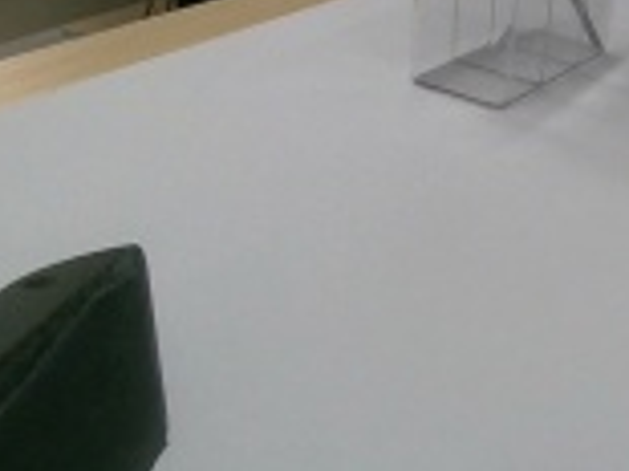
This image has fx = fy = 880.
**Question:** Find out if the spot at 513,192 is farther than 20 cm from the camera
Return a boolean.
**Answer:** True

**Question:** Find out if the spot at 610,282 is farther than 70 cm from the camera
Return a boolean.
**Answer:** False

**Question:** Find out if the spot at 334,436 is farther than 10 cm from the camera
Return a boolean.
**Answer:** True

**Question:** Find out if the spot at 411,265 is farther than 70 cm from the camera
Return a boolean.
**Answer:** False

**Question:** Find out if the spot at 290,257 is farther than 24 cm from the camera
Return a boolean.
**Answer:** True

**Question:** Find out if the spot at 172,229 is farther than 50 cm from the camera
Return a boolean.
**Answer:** False

